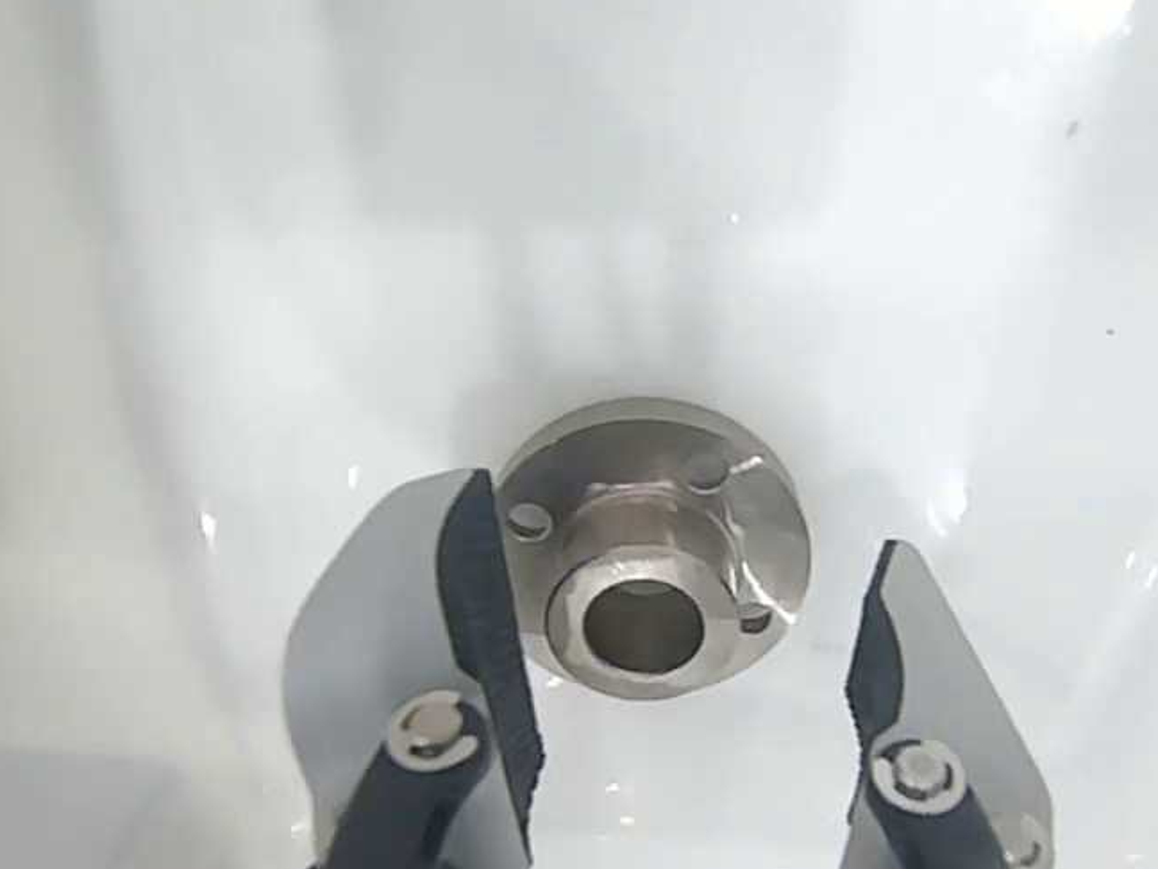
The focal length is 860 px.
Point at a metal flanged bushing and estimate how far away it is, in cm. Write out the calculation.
Position in the image: (654, 524)
Endpoints: (633, 400), (682, 695)
Apparent size = √((682 − 633)² + (695 − 400)²) = 299 px
Physical size ≈ 4.6 cm
Distance from the camera = focal length × physical size ÷ apparent size = 860 × 4.6 ÷ 299 = 13.2 cm
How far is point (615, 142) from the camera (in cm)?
11.6
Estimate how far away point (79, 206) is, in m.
0.118
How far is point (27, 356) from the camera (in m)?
0.129
